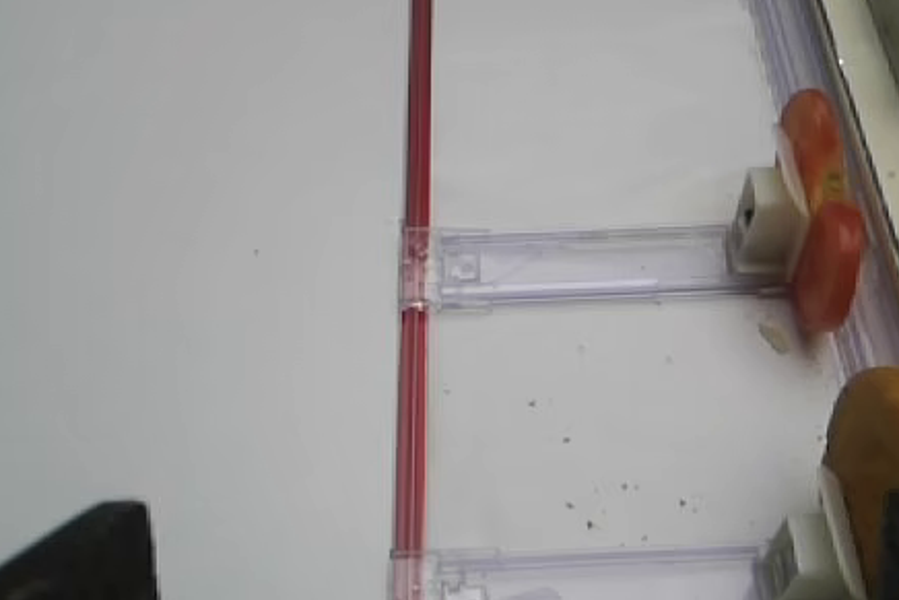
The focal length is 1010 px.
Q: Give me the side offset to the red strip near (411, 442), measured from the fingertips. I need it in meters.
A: 0.035 m to the left, approximately.
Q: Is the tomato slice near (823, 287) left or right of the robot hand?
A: Looks like right.
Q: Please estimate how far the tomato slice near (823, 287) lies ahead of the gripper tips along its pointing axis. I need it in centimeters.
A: About 22.8 cm, forward only.
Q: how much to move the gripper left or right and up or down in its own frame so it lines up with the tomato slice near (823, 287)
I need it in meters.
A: Shift 0.109 m to the right and 0.043 m down.
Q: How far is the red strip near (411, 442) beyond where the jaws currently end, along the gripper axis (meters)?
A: It's 0.223 m.
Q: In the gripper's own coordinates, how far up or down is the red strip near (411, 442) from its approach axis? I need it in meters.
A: For the arm to point straight at the red strip near (411, 442), its up/down shift in the tool frame is 0.100 m down.
